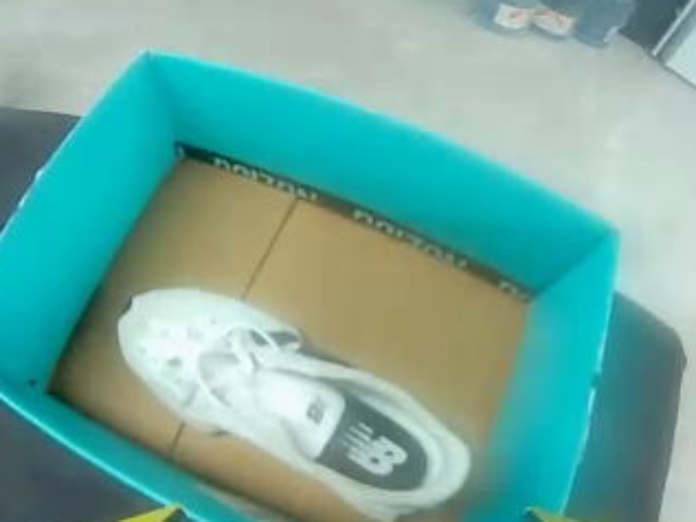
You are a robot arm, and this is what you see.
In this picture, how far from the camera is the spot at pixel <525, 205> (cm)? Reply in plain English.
33.0 centimetres.
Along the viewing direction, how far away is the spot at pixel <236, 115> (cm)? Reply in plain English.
Somewhere near 38.0 centimetres.
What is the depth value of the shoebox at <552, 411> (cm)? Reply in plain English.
Estimated at 29.2 centimetres.
